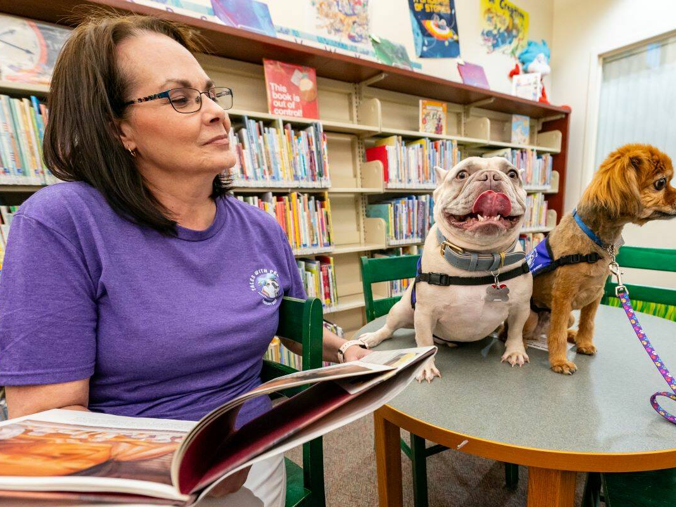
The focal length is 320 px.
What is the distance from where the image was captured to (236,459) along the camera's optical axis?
0.33 m

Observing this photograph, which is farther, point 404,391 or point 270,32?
point 270,32

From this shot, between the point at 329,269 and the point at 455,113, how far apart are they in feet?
6.35

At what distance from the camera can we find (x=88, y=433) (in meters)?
0.38

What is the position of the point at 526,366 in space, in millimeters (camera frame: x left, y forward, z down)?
(-477, 798, 286)

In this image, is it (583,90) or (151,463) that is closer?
(151,463)

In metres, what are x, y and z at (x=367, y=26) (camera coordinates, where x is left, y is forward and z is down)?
(-0.22, 2.27, -1.62)

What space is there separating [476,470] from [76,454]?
1.49 metres

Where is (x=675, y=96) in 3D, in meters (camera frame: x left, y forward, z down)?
(-2.85, 2.64, -1.33)

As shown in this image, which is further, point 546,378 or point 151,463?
point 546,378

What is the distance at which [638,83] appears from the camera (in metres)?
2.83

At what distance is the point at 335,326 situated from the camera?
1.97 metres

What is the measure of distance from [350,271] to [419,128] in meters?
1.19

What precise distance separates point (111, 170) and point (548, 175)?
3712 mm

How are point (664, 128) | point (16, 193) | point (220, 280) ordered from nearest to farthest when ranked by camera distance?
point (220, 280), point (16, 193), point (664, 128)

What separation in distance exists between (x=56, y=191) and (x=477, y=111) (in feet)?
10.4

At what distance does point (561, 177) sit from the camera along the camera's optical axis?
3246 millimetres

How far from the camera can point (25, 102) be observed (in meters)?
1.26

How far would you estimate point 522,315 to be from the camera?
0.83 metres

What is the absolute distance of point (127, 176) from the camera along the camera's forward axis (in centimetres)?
65

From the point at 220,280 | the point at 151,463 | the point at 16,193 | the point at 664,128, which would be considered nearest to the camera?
the point at 151,463

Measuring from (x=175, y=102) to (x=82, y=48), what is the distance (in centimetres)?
20

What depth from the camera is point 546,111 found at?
3.07 meters
